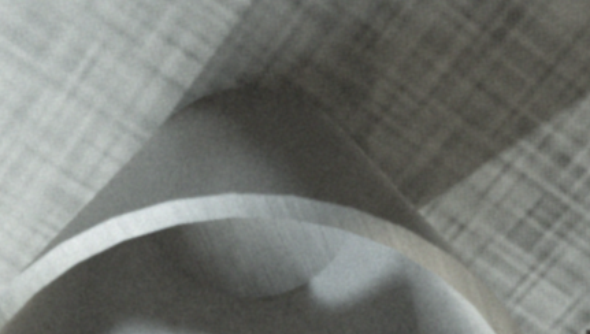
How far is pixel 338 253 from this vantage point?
0.640 ft

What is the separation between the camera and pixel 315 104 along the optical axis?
0.185 m

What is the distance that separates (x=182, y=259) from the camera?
0.636 feet

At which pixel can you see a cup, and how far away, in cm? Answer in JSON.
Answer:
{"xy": [247, 311], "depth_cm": 19.4}

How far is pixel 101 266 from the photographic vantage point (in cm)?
15.7

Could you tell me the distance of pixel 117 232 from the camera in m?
0.091

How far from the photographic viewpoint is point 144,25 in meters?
0.176
